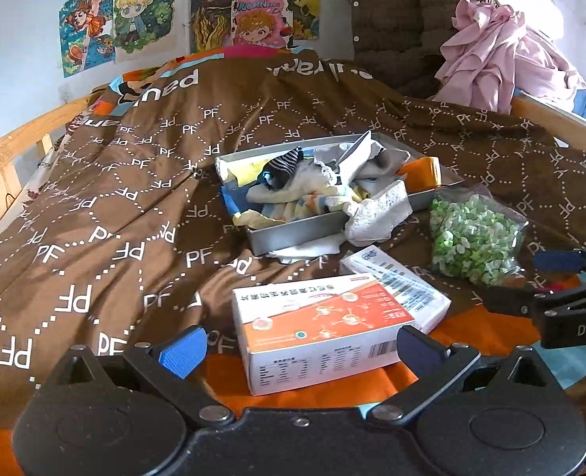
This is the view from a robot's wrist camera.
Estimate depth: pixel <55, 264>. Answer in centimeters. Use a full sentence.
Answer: Seen from the camera, pixel <55, 264> lies at a depth of 20.7 centimeters.
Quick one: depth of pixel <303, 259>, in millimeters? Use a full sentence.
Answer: The z-distance from the camera to pixel <303, 259> is 323 millimeters.
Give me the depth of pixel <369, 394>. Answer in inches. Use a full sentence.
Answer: The camera sees pixel <369, 394> at a depth of 7.3 inches.
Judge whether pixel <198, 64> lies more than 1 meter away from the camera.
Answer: Nope
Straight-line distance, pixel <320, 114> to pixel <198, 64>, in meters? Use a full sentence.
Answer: A string stretched from pixel <320, 114> to pixel <198, 64> would measure 0.373 meters.
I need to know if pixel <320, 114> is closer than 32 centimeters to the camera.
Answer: Nope
